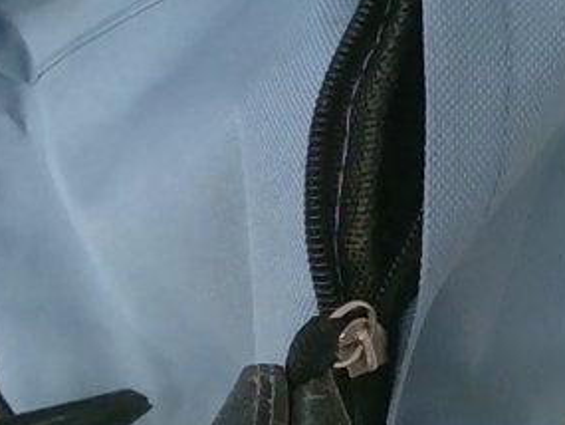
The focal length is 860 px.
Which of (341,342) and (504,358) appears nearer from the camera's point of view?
(341,342)

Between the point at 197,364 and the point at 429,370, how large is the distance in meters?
0.120

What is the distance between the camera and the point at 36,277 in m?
0.345

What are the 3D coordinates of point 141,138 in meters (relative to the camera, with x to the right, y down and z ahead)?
(-0.048, -0.025, 0.303)

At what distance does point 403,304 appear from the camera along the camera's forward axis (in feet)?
0.567

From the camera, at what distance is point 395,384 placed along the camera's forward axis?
6.97 inches

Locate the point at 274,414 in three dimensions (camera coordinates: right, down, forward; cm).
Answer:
(-0.1, 2.7, 11.5)

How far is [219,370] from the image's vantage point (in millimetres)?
287

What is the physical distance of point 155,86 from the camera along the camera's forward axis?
0.302 meters

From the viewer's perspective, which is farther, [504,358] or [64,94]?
[64,94]

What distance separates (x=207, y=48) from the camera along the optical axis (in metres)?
0.287

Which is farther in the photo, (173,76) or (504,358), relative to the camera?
(173,76)

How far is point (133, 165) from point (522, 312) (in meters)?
0.150

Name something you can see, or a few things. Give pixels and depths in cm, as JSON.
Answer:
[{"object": "silver slider", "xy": [353, 336], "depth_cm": 16.3}]

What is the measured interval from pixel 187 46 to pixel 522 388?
15.7 centimetres

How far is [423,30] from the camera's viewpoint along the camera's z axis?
0.170 m

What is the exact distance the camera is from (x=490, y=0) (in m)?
0.168

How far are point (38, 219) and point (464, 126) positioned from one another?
0.739 feet
